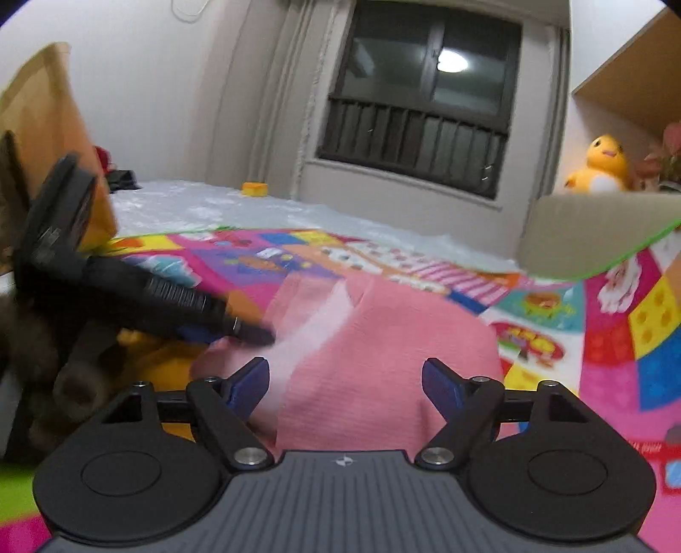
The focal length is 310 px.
Relative to the camera, the spot at (333, 147) sits at a depth of 2.3 meters.
Taking depth into account, the spot at (603, 246) and the spot at (407, 177) are 1.7 meters apart.
A straight line from the spot at (375, 212) to the spot at (333, 147) would be 0.6 meters long.
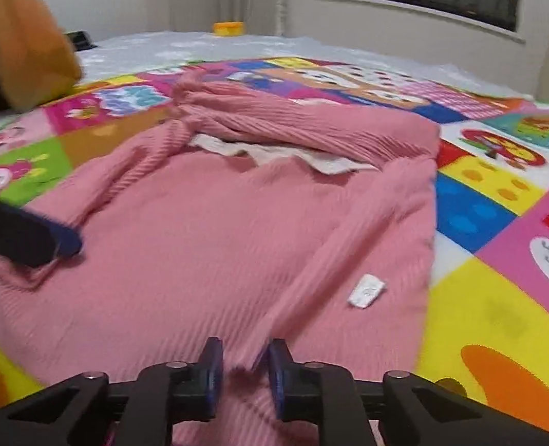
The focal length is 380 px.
Relative to the camera, the spot at (17, 301) sits at a depth of 0.2 meters.
Taking depth into account, the spot at (253, 67) and the spot at (206, 101) are 0.5 meters apart.
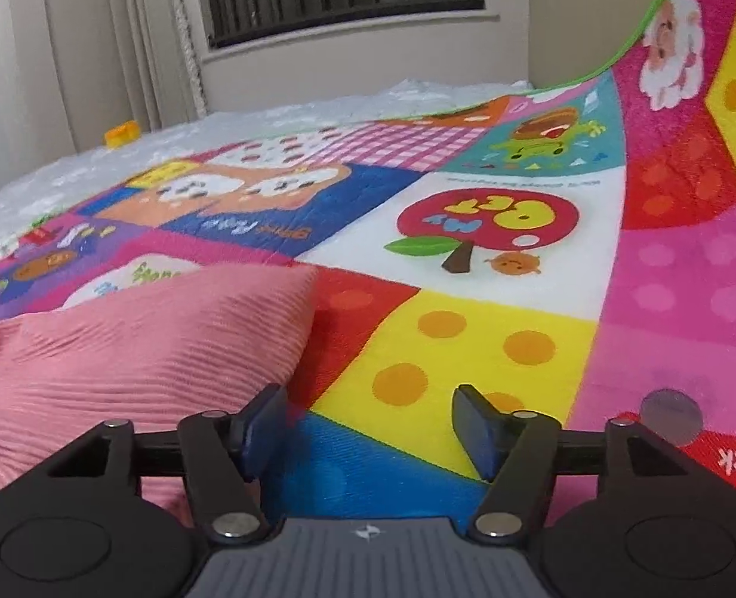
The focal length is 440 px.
Relative to the camera, the spot at (175, 79) sits at a depth of 1.9 meters.
Taking depth into account, the spot at (267, 223) and the spot at (219, 332) are 0.2 meters apart.
